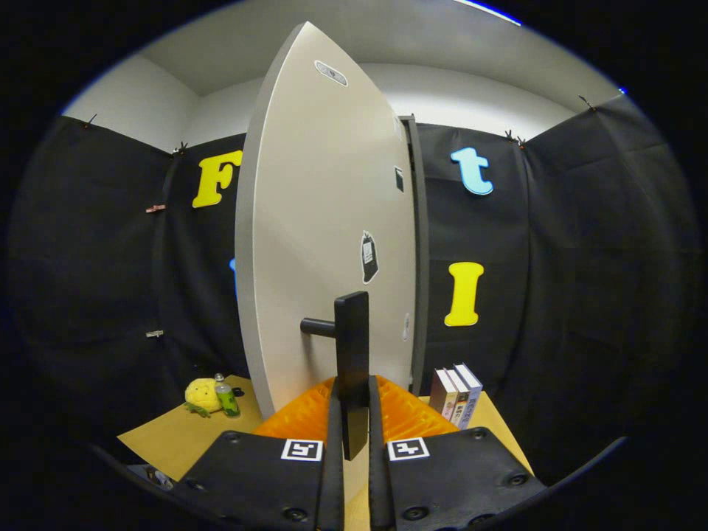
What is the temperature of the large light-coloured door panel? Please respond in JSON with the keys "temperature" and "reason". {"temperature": null, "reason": "The temperature of the panel cannot be determined from a photo."}
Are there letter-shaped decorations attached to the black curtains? Yes, there are.
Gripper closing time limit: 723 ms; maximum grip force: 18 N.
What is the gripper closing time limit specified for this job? 723 ms
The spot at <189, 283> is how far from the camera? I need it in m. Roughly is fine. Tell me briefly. About 0.88 m.
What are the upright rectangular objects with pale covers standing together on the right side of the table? They are books standing upright beside one another.
